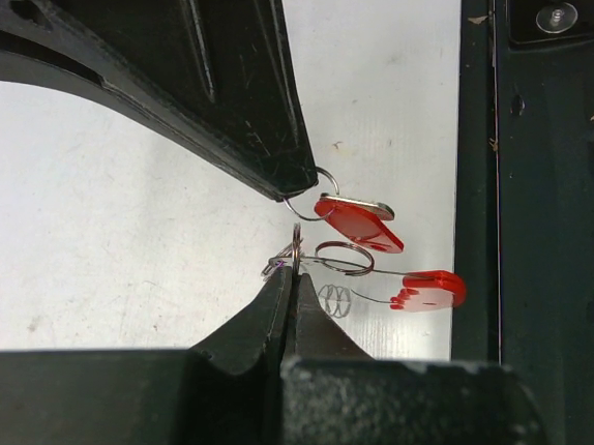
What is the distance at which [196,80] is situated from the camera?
0.337 ft

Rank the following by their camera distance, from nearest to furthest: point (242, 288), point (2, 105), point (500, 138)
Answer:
1. point (500, 138)
2. point (242, 288)
3. point (2, 105)

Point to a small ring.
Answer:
(321,196)

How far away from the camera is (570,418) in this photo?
0.257 m

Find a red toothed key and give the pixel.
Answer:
(426, 291)

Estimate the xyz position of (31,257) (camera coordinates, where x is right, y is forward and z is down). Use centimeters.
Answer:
(-31.9, 49.1, 4.2)

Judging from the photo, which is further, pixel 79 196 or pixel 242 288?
pixel 79 196

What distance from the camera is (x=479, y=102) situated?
1.135 feet

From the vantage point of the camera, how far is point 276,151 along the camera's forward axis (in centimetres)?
11.3

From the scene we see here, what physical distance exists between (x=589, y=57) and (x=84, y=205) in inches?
20.55

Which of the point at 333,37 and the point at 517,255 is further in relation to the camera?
the point at 333,37

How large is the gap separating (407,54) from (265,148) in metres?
0.323

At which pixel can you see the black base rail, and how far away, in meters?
(557, 240), 0.290 meters

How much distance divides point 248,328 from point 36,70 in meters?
0.095

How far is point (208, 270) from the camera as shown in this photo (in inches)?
15.48

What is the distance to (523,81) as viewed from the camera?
335mm

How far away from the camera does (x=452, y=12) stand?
1.239 ft

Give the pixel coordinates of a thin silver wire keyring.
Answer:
(296, 245)

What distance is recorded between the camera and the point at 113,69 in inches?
3.80

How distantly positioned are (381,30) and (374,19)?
0.057 feet

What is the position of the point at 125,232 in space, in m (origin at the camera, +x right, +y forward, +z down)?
(-0.186, 0.446, 0.011)
